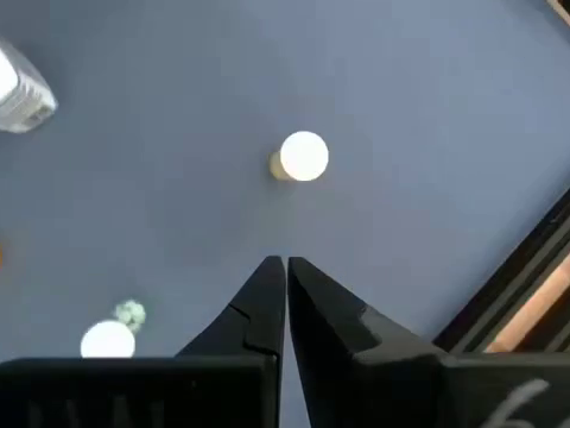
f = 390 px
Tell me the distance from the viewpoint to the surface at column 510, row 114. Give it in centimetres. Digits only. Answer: 29.8
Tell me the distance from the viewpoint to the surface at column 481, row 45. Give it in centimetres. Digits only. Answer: 29.3
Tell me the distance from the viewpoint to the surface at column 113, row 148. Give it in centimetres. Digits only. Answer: 25.1
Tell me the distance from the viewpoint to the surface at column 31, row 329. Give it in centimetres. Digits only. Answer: 24.6
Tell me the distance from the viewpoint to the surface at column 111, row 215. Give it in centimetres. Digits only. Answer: 25.2
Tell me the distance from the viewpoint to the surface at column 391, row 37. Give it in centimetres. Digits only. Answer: 28.1
